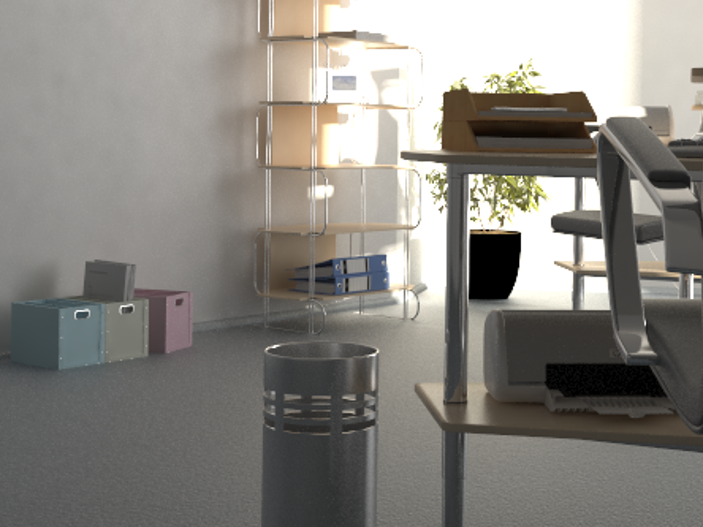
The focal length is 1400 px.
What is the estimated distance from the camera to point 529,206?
6.45m

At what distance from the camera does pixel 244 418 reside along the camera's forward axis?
3802 millimetres

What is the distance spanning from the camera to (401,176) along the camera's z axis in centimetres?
641

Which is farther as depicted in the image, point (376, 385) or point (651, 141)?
point (376, 385)

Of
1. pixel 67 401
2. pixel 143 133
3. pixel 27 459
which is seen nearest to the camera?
pixel 27 459

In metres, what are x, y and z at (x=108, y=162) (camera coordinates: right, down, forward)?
(-0.87, -0.37, 5.07)

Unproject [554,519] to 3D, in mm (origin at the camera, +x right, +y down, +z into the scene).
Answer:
(405, 507, 2826)

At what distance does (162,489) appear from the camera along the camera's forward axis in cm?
306

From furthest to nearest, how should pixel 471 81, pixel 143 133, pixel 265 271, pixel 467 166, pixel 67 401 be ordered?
pixel 471 81, pixel 265 271, pixel 143 133, pixel 67 401, pixel 467 166

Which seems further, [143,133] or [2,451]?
[143,133]

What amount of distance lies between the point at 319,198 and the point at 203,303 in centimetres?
76

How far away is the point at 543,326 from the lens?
2.54m

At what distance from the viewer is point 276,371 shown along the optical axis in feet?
8.24

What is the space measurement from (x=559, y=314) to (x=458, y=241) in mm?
244

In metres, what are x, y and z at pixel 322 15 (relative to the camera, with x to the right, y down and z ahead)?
(-0.12, -1.03, 5.76)

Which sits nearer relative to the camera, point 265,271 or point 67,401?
point 67,401

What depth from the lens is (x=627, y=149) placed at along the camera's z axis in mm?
1593

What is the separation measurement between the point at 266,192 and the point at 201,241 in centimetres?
32

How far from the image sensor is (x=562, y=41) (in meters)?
6.88

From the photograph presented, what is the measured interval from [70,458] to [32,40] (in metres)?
1.92

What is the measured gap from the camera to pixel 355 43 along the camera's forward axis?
5556mm

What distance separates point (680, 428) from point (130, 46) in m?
3.25

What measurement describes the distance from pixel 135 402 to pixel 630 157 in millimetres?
2656
